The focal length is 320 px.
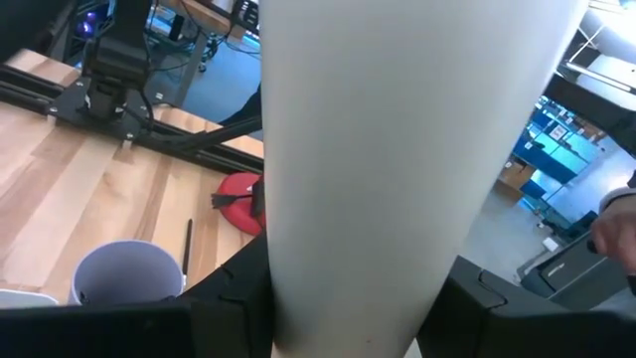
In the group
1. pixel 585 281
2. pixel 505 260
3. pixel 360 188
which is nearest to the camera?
pixel 360 188

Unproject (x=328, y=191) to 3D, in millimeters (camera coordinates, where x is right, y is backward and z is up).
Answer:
(1, -55, -2)

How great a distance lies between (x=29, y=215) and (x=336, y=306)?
458mm

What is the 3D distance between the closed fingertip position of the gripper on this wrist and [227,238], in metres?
0.44

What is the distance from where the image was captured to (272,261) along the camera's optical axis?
73 mm

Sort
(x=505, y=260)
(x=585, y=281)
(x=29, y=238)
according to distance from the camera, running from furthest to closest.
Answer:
1. (x=505, y=260)
2. (x=585, y=281)
3. (x=29, y=238)

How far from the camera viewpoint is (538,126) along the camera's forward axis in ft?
16.42

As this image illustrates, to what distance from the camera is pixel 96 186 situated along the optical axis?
453 mm

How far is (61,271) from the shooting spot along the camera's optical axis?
34.4cm

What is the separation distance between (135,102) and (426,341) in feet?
2.08

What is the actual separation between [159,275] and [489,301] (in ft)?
0.96

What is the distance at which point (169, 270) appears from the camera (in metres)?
0.28

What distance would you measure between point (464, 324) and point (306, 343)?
1.43 inches

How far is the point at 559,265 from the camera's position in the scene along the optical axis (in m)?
2.37

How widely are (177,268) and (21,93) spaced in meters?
0.45

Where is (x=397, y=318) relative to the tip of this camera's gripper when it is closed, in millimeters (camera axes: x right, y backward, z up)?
(7, 38, -11)

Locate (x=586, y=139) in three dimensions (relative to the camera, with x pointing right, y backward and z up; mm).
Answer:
(3869, -4615, 615)

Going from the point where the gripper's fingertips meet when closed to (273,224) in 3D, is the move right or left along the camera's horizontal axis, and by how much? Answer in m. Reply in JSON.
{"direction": "left", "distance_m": 0.020}

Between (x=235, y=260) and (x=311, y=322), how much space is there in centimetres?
2.3

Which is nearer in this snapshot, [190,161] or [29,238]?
[29,238]

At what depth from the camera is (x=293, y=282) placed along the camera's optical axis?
0.07m

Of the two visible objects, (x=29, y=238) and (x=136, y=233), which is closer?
(x=29, y=238)

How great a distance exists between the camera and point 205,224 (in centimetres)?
50.8

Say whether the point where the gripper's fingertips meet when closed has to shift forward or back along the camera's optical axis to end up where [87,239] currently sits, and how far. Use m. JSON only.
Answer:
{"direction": "forward", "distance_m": 0.278}

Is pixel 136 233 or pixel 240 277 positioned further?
pixel 136 233

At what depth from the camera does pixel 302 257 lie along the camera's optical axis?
6.5 cm

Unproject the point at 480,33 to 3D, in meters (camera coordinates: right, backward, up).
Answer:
(0.021, -0.042, 0.019)
